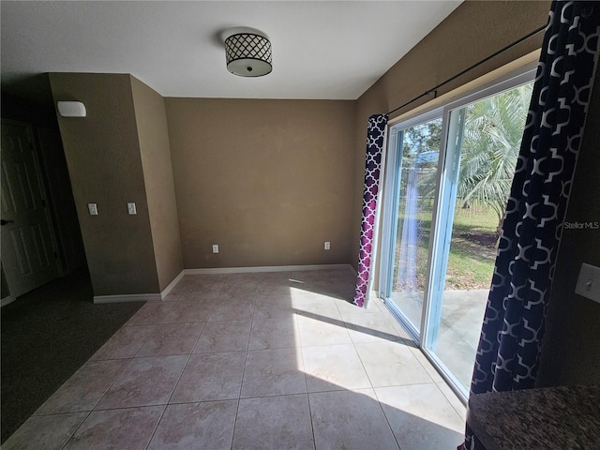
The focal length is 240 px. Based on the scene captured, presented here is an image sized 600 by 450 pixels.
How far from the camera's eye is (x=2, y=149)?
287cm

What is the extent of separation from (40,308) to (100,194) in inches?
59.9

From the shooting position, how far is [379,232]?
2.81m

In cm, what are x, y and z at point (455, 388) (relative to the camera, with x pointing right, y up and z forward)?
(109, -115, 167)

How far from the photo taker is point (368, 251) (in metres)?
2.71

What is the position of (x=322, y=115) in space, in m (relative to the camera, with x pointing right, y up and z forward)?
(0.31, 1.53, 3.36)

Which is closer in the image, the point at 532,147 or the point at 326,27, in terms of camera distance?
the point at 532,147

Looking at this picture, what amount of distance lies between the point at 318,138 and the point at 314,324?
8.06 feet

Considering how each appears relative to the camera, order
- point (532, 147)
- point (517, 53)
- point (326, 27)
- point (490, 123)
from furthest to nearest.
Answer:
point (326, 27)
point (490, 123)
point (517, 53)
point (532, 147)

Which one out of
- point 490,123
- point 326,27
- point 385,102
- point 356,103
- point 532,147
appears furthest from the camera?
point 356,103

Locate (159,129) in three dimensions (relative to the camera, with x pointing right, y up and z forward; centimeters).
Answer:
(-178, 121, 303)

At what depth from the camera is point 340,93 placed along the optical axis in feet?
10.0

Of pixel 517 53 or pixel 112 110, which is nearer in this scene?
pixel 517 53

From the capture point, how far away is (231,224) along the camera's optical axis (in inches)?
140

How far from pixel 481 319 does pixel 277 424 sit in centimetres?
144

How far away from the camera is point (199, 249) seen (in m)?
3.60

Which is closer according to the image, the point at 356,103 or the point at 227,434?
the point at 227,434

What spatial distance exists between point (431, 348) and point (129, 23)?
3.31 meters

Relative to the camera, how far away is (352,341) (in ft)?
7.18

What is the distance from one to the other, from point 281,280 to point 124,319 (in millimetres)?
1846

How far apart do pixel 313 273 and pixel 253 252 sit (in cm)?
98

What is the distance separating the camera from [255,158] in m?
3.39

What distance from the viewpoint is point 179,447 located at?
1.35 meters
